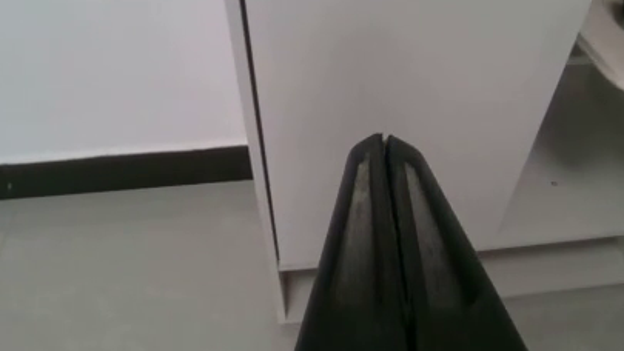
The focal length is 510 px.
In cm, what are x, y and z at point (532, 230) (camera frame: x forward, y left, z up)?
(54.9, -25.0, -6.2)

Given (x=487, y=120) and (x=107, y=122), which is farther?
(x=107, y=122)

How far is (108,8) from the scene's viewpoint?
56.6 centimetres

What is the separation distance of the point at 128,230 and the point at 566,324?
0.598 m

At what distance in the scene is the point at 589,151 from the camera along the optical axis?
610 mm

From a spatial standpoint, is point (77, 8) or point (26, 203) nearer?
point (77, 8)

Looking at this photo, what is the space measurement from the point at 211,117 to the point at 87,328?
306 mm

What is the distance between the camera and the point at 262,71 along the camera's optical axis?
1.095 ft

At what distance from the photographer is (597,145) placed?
2.016 feet

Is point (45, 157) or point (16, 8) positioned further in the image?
point (45, 157)

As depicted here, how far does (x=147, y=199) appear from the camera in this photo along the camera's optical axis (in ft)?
2.431

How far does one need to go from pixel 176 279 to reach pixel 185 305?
0.132 ft

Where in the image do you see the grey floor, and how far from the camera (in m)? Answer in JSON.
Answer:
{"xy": [54, 307], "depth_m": 0.643}

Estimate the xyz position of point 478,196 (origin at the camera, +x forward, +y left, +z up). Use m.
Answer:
(0.460, -0.157, -0.019)

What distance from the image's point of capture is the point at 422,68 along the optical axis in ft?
1.140

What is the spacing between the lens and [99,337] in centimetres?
61.7

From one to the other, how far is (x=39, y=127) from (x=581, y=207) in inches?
26.98

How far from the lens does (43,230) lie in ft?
2.332
